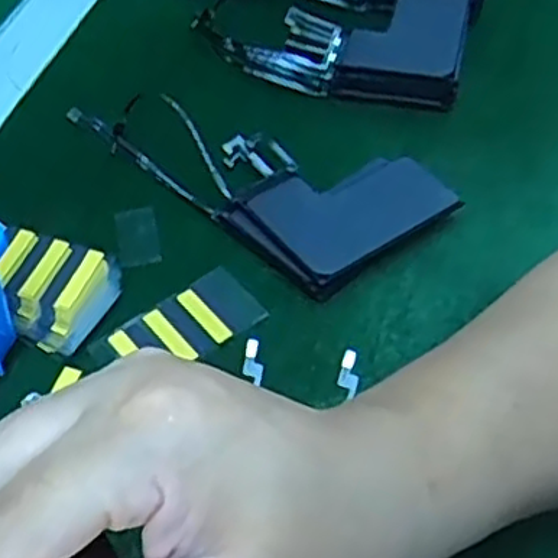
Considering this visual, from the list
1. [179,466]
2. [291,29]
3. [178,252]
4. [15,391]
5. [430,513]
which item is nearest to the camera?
[179,466]

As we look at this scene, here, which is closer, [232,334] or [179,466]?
[179,466]

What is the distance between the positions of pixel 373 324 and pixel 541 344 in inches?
4.04

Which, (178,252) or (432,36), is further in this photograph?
(432,36)

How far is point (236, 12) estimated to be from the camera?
0.459m

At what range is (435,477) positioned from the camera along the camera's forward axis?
0.203m

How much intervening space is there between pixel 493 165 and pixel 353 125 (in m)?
0.076

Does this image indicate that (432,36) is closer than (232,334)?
No

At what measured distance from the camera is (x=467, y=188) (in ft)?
1.249

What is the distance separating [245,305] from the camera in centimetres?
34.6

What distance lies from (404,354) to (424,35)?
8.85 inches

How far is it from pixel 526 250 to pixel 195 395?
0.237 metres

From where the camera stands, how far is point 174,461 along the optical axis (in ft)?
0.554

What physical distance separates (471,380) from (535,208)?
0.181m

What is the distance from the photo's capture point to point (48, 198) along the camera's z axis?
1.452ft

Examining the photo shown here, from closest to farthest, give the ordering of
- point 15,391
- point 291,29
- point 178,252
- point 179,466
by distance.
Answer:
point 179,466, point 15,391, point 178,252, point 291,29

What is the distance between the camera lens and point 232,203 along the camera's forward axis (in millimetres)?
369

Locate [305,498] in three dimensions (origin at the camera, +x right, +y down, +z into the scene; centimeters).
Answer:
(0.5, 4.6, 17.7)

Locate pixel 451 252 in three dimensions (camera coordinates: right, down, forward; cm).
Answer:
(7.3, -1.1, 36.8)

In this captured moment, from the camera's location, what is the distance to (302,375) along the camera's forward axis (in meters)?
0.326

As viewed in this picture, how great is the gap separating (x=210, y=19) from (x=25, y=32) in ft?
0.351

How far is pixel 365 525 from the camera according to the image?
184mm

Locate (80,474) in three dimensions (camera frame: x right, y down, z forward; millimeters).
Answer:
(-40, 39, 165)
